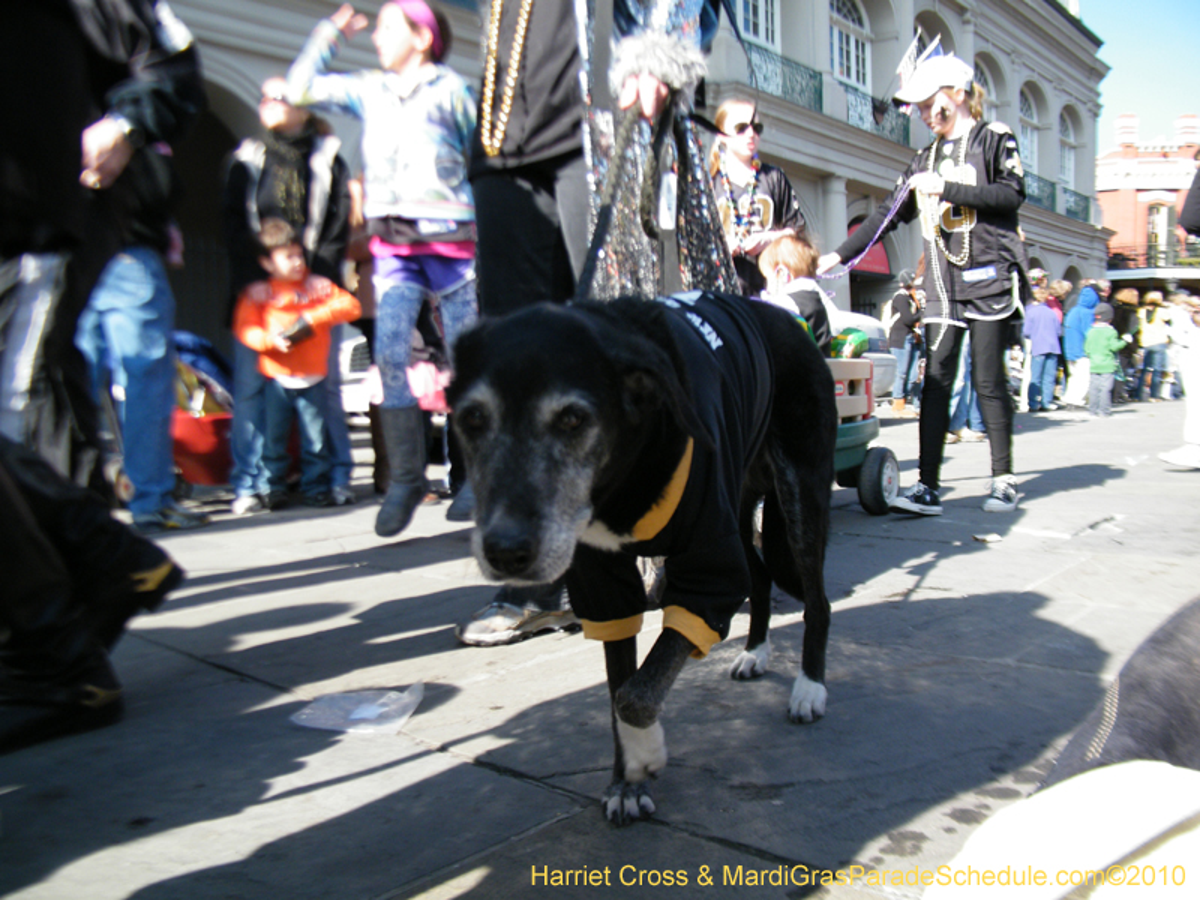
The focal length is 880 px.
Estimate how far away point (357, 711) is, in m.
2.479
